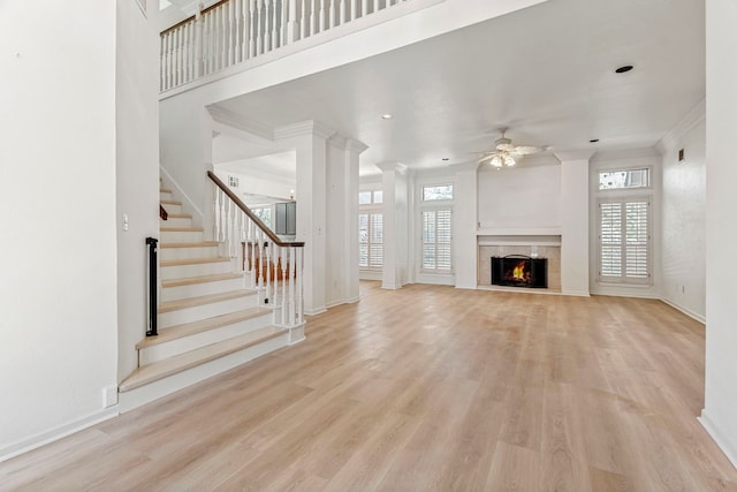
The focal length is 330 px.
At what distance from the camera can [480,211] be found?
7914mm

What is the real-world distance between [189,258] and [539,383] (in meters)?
3.85

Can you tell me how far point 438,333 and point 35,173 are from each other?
12.7 ft

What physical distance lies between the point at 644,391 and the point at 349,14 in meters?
4.54

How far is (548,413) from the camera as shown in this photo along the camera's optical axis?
2240 millimetres

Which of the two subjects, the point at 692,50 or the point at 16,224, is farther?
the point at 692,50

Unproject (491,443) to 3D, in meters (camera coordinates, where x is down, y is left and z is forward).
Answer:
(1.14, -0.71, 1.91)

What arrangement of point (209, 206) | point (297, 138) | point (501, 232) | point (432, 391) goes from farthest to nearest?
point (501, 232), point (297, 138), point (209, 206), point (432, 391)

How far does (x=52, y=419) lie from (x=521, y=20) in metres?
4.25

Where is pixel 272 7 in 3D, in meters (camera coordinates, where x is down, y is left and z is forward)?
(-3.24, 1.31, 4.47)

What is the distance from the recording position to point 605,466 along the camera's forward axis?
5.60 ft

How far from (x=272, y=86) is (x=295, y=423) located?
3.56 meters

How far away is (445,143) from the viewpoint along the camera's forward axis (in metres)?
6.14

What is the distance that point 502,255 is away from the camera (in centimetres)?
772

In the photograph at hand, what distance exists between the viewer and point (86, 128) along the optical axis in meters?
2.03

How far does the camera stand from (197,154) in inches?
178

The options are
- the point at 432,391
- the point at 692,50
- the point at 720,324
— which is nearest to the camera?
the point at 720,324

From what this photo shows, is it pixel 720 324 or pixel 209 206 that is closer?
pixel 720 324

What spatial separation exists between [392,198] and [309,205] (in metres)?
2.96

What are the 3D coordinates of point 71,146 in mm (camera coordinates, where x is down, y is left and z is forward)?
(-594, 1779, 1970)

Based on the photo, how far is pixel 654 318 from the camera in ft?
15.9

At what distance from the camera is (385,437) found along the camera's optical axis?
6.42 ft

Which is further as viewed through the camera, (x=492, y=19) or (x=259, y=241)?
(x=259, y=241)
